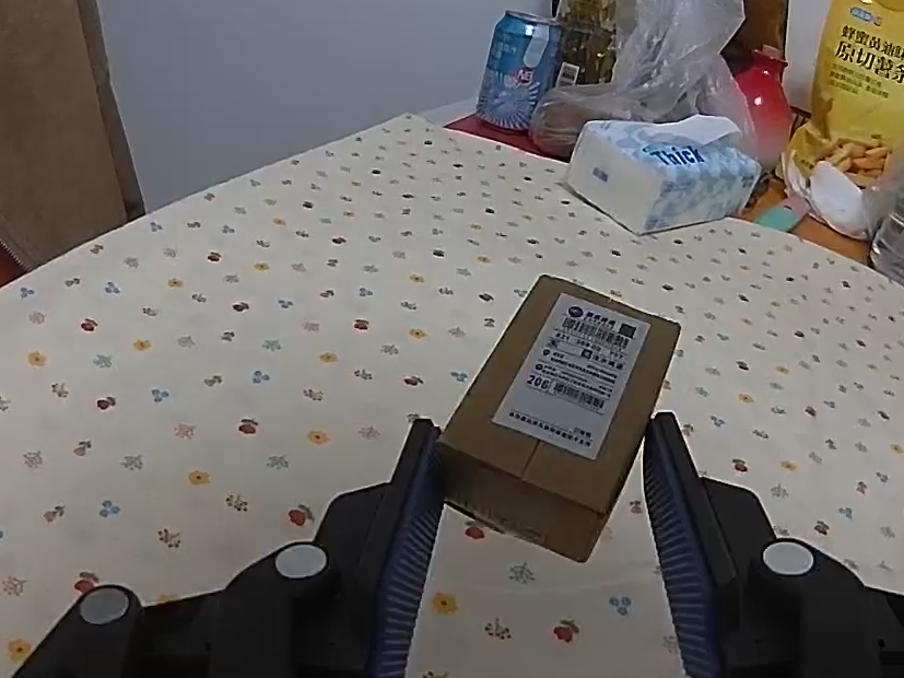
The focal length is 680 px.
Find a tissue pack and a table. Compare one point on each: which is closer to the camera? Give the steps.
Tissue pack: pixel (661, 173), depth ~ 46.3 cm
Table: pixel (49, 441), depth ~ 18.2 cm
Depths: 18.2 < 46.3
Closer: table
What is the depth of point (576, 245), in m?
0.443
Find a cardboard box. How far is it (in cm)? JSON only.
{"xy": [563, 413], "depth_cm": 11.7}
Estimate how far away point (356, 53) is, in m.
1.116
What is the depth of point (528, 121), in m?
0.646
